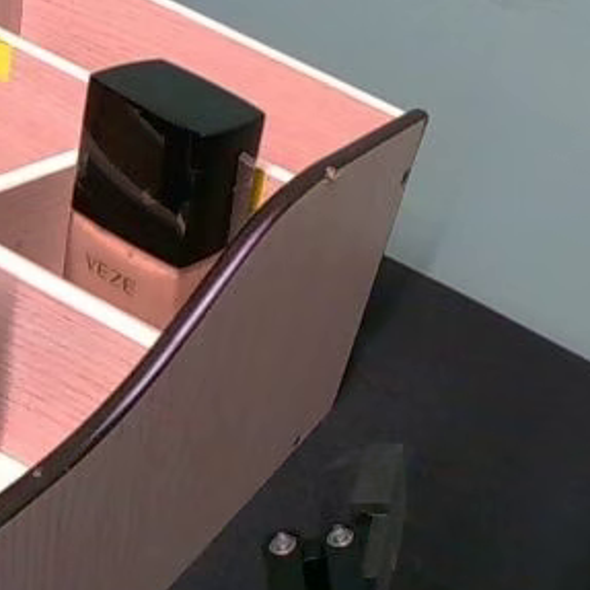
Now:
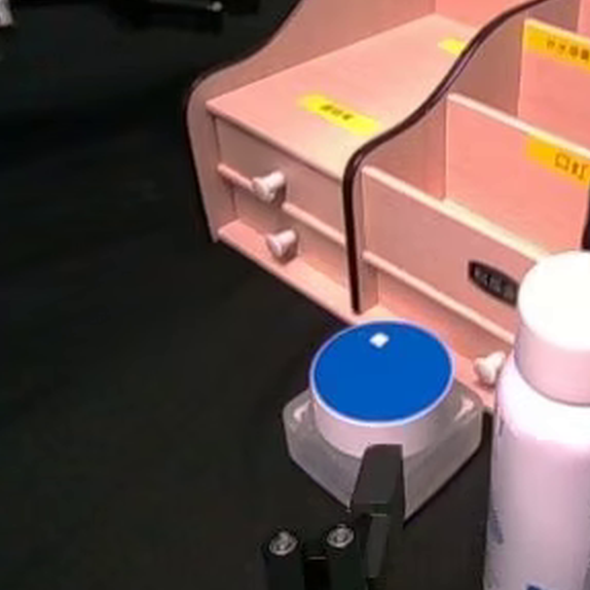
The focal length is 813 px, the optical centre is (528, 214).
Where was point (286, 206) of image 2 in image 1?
out of view
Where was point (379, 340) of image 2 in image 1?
out of view
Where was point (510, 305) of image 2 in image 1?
out of view
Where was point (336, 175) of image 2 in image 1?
out of view
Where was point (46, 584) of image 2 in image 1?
out of view
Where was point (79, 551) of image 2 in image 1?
out of view
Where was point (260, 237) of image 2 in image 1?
out of view
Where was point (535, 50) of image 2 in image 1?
out of view
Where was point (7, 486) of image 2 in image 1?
out of view
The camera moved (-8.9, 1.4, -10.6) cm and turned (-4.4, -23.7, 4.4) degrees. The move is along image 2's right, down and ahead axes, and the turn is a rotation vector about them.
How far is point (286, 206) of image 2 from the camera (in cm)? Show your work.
In image 1: out of view, so can't triangulate
Depth ≈ 40.2 cm
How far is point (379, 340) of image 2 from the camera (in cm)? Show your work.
In image 1: out of view, so can't triangulate
Depth ≈ 31.7 cm
